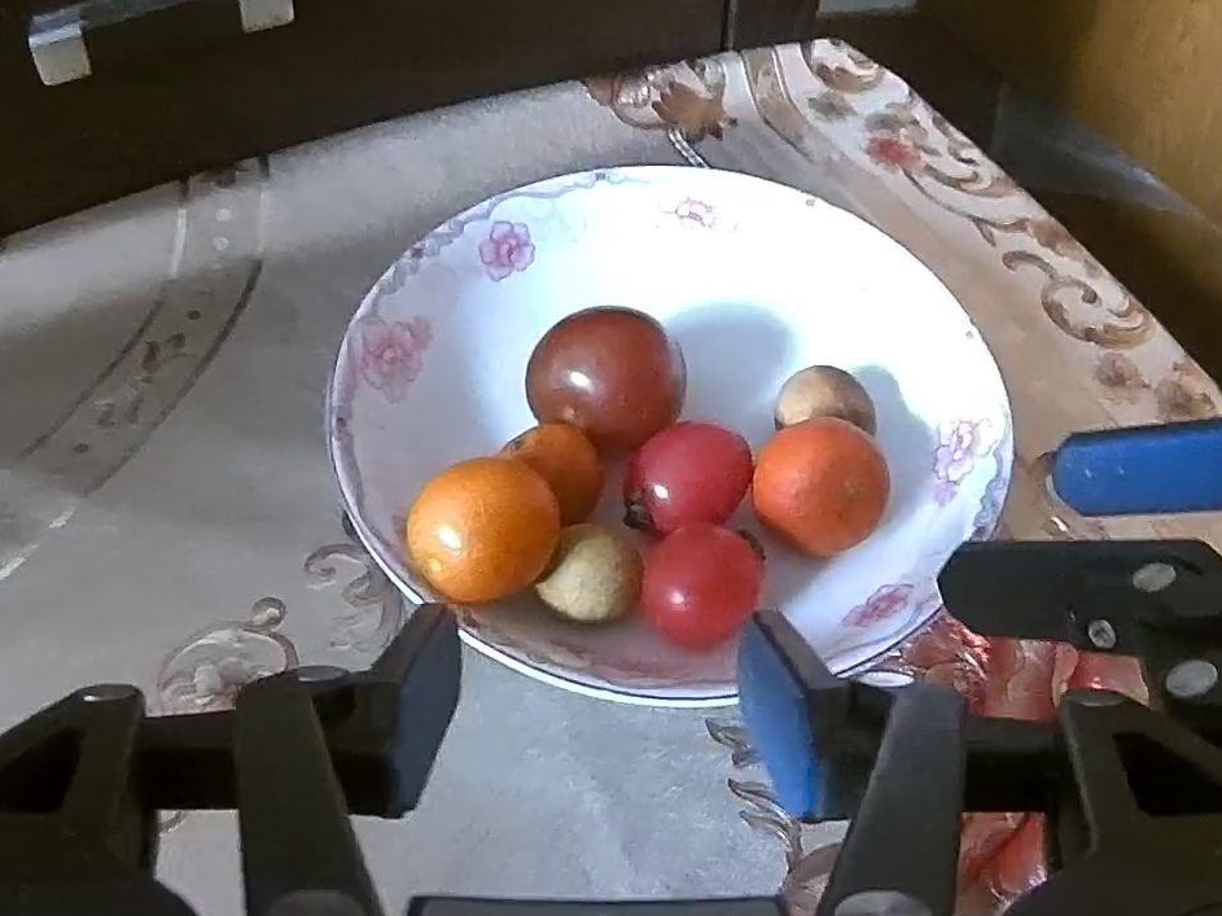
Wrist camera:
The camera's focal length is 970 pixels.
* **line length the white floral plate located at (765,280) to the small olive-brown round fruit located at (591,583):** 13.1 centimeters.
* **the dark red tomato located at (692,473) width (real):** 3.1 centimeters.
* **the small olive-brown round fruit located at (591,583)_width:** 2.2 centimeters.
